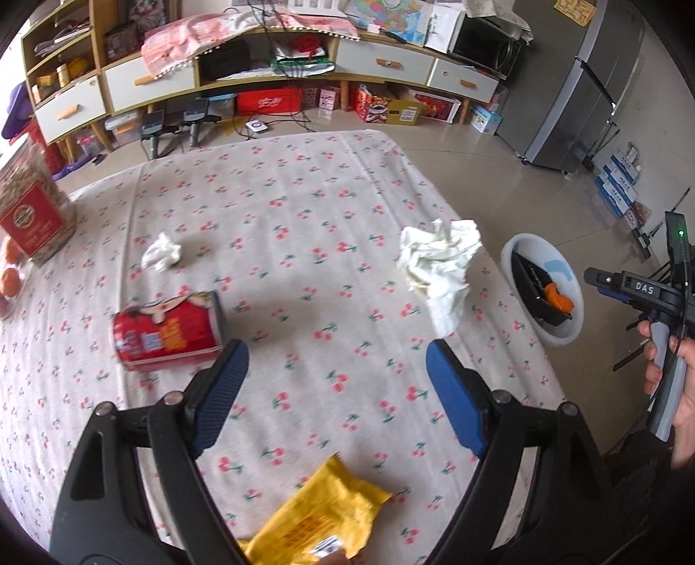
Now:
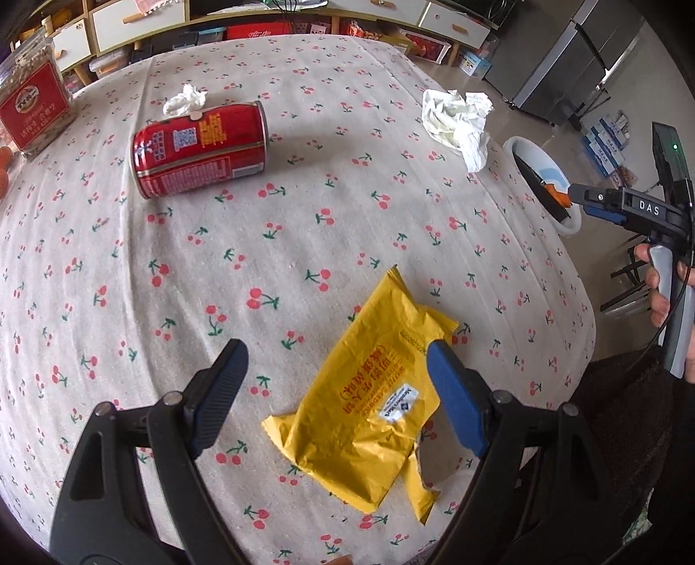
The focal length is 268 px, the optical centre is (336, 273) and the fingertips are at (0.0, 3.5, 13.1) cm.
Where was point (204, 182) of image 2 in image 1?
[178, 365]
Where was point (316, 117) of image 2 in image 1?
[284, 275]
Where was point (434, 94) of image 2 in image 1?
[413, 234]
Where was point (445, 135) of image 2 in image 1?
[420, 289]
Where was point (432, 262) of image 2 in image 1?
[381, 438]
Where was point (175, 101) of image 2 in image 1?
[153, 254]
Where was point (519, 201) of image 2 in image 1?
[504, 335]
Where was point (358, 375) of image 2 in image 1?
[294, 529]
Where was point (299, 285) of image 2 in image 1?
[257, 459]
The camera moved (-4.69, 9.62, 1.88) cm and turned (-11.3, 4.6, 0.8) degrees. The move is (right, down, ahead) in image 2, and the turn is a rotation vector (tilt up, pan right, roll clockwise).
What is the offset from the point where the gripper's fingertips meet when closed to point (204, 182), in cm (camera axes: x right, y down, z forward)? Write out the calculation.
Same point in image 1: (178, 365)
Lens distortion: too large to triangulate
Depth ≈ 14.7 cm
Right of the camera ≈ -8.3 cm
Down from the camera ≈ -5.7 cm
Offset = (right, down, depth) - fingertips = (-8.3, -5.7, 14.7) - (0.0, 3.5, 13.1) = (-8.3, -9.2, 1.6) cm
Would closing now pinch that exact spot? no
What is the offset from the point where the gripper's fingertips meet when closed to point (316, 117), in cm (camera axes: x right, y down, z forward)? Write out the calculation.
Same point in image 1: (284, 275)
Lens distortion: too large to triangulate
Depth ≈ 21.0 cm
Right of the camera ≈ -1.8 cm
Down from the camera ≈ -13.9 cm
Offset = (right, down, depth) - fingertips = (-1.8, -13.9, 21.0) - (0.0, 3.5, 13.1) = (-1.8, -17.4, 7.9) cm
Would closing now pinch that exact spot? no
